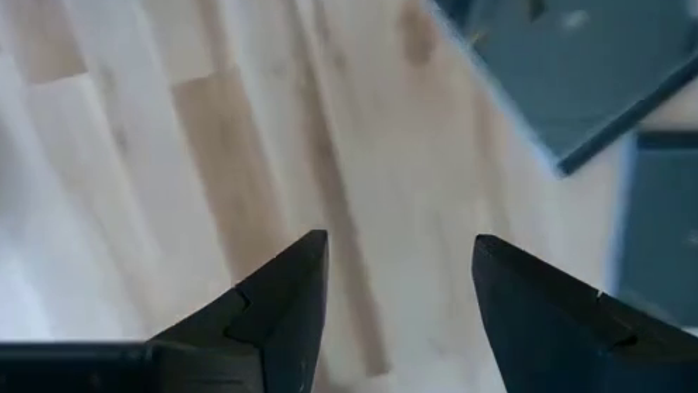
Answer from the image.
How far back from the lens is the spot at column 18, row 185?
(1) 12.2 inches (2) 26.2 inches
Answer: (1) 12.2 inches
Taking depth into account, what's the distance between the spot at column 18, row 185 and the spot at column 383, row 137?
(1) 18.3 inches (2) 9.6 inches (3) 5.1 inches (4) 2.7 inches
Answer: (2) 9.6 inches
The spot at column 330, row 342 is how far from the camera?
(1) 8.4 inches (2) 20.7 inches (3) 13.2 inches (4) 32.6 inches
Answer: (3) 13.2 inches
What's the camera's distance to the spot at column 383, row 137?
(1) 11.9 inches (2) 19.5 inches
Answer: (1) 11.9 inches
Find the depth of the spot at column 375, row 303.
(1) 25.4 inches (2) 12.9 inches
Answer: (2) 12.9 inches
